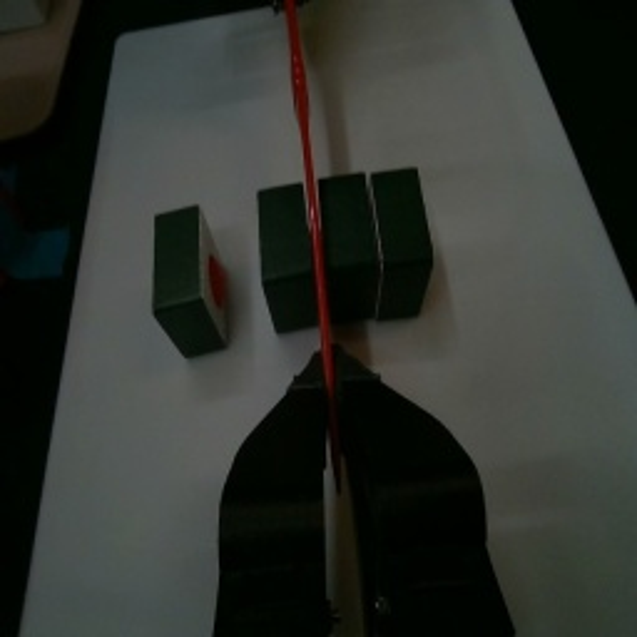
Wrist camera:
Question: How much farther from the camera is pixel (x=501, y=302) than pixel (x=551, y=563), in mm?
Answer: About 37 mm

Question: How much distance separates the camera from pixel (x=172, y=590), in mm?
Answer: About 164 mm

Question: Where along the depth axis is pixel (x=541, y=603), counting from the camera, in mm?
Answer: About 152 mm

